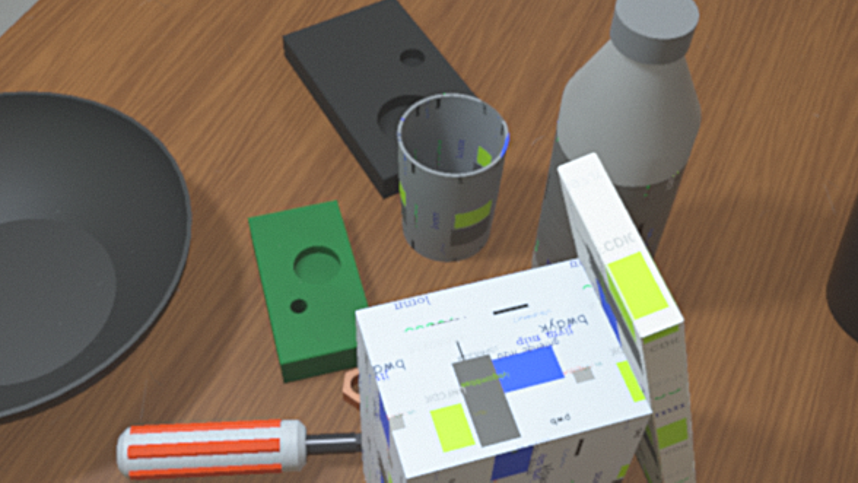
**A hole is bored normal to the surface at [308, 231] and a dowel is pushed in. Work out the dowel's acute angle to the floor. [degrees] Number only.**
90

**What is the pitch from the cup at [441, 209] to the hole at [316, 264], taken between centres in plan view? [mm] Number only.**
73

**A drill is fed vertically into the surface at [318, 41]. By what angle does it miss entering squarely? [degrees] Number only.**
0

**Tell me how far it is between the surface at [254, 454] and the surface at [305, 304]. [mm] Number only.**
78

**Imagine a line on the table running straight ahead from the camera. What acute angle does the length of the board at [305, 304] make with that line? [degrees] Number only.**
18

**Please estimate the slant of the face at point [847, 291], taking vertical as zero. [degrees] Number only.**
7

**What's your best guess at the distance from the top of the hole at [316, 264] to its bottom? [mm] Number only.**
6

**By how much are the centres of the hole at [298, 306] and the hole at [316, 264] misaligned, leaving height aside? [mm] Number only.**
24

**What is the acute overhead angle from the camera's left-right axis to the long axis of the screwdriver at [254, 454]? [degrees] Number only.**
4

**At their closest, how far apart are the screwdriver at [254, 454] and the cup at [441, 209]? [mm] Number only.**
101

